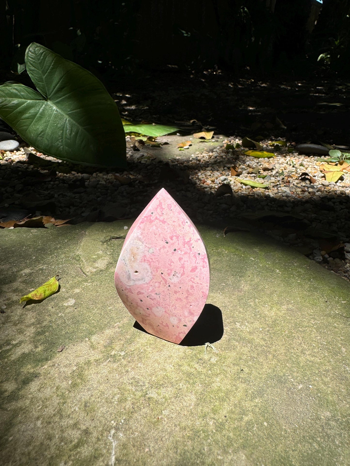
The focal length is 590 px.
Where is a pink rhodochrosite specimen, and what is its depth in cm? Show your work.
Pixel: (163, 269)
Endpoints: (160, 190), (167, 339)
Span in pixels = sqrt((167 - 160)^2 + (339 - 190)^2) = 149 px
Actual span: about 12.3 cm
Distance from the camera = focal length * actual span / span in pixels = 590 * 12.3 / 149 = 48.7 cm
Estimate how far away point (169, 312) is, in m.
0.486
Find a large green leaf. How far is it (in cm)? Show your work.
Pixel: (150, 129)
Endpoints: (124, 128), (178, 130)
Span in pixels = sqrt((178 - 124)^2 + (130 - 128)^2) = 54 px
Actual span: about 9.4 cm
Distance from the camera = focal length * actual span / span in pixels = 590 * 9.4 / 54 = 102.7 cm
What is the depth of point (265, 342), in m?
0.509
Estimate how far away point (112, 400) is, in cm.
45.6
